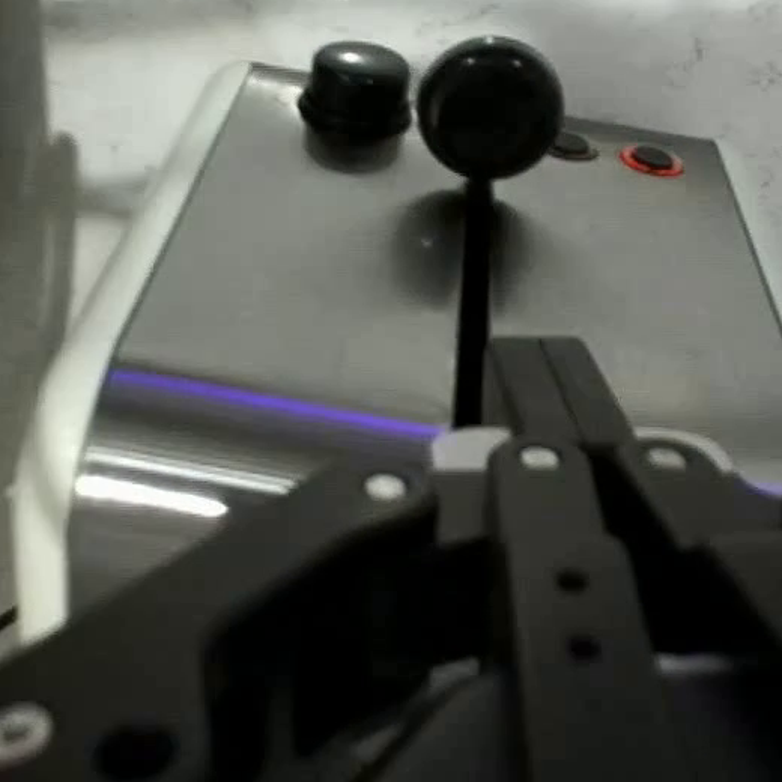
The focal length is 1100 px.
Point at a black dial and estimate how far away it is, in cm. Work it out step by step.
Location: (355, 93)
Opposite edges: (354, 42), (354, 149)
Span in the image = 149 - 42 = 107 px
Actual span ≈ 2.6 cm
Depth = focal length · actual span / span in the image = 1100 · 2.6 / 107 = 26.7 cm
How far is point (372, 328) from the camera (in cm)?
21.9
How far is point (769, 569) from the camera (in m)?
0.099
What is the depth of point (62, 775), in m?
0.083
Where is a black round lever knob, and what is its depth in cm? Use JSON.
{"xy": [491, 107], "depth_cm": 23.2}
